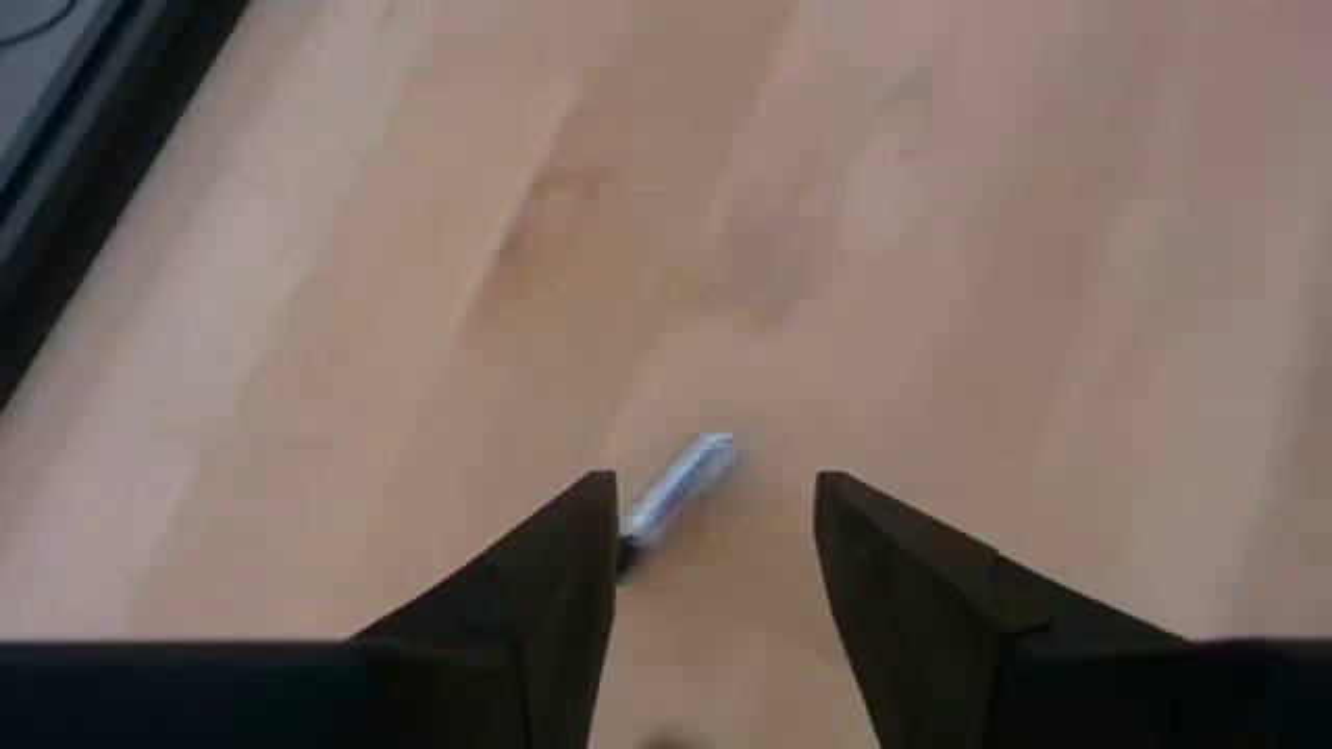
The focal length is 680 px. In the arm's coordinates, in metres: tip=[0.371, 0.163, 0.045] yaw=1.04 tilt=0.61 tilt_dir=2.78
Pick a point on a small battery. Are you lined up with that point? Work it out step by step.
Small battery: pixel (696, 469)
Where the gripper would land if lowered vertically: (741, 517)
Offset right in the picture ~ -0.011 m
Offset up in the picture ~ 0.012 m
Picture right, in the arm's axes = (cos(yaw), sin(yaw)) = (cos(1.04), sin(1.04)) = (0.506, 0.862)
Picture up, in the arm's axes = (-sin(yaw), cos(yaw)) = (-0.862, 0.506)
Move = offset right * picture right + offset up * picture up = -0.011 * (0.506, 0.862) + 0.012 * (-0.862, 0.506) = (-0.016, -0.003) m
Target = tip + move = (0.371, 0.163) + (-0.016, -0.003) = (0.355, 0.160) m
Length of the move = sqrt((-0.016)**2 + (-0.003)**2) = 0.016 m
Lined up (within 0.02 m)? 0.016 < 0.02, so yes
